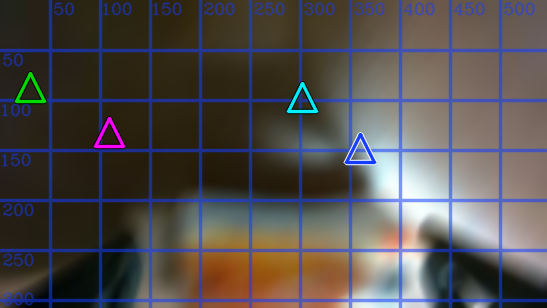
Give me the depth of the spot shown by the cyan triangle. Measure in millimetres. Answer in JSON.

{"answer_mm": 89}

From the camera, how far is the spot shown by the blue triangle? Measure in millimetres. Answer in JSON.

{"answer_mm": 101}

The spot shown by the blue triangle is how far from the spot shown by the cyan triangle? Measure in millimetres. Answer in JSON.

{"answer_mm": 30}

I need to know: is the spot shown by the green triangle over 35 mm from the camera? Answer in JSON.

{"answer": true}

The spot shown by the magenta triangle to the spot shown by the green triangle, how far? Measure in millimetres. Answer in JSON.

{"answer_mm": 22}

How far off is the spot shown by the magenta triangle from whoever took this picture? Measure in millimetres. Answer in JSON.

{"answer_mm": 82}

